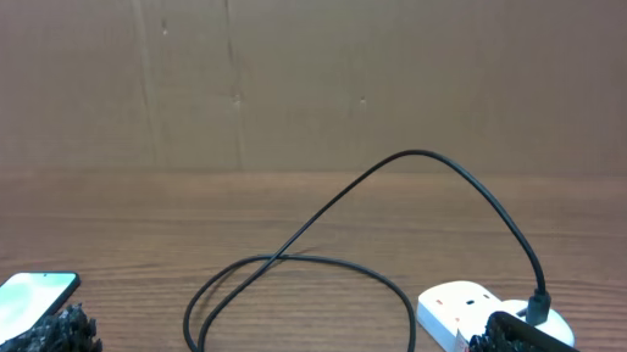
Q: A speaker who always confuses left and right asks for 'the left one' of the phone seen at (x=32, y=295) and the black plug seen at (x=538, y=305) in this picture. Which do they actually want, the black plug seen at (x=538, y=305) or the phone seen at (x=32, y=295)?
A: the black plug
Q: Seen from the reverse side of a transparent slide of this photo, which side of the phone seen at (x=32, y=295) is the black plug seen at (x=538, y=305) on: left or right?
A: left
Q: With only the camera's flash lighting them and equally reflective surfaces, which should I tell someone will look brighter, the black plug seen at (x=538, y=305) or the phone seen at (x=32, y=295)?
A: the black plug
